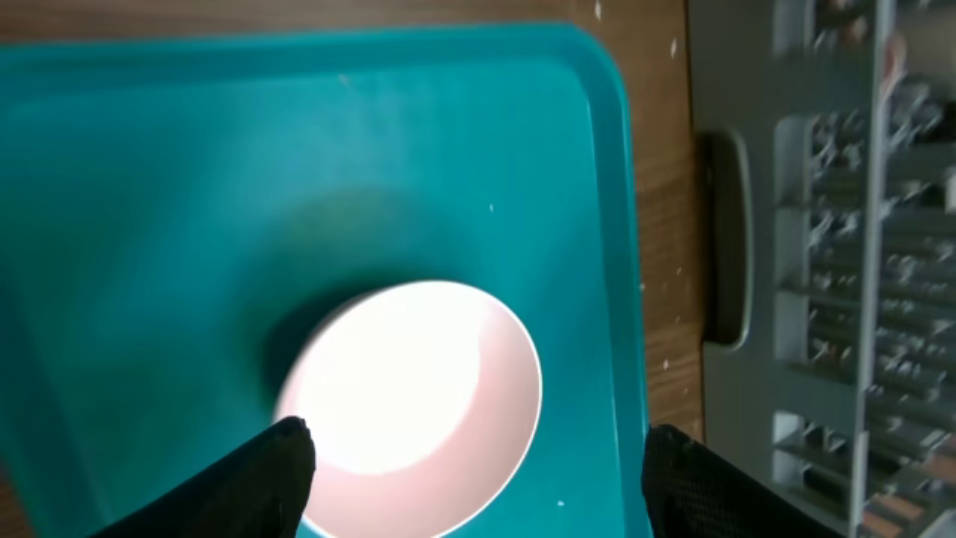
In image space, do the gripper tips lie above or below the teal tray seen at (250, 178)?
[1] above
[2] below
[2]
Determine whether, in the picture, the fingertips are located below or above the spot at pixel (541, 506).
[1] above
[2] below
[1]
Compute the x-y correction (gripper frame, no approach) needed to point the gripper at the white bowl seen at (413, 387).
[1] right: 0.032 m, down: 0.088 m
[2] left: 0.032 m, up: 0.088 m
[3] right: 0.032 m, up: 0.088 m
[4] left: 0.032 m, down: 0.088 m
[4]
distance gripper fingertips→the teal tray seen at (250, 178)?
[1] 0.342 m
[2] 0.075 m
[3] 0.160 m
[3]
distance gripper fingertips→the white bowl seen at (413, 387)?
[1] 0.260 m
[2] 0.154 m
[2]
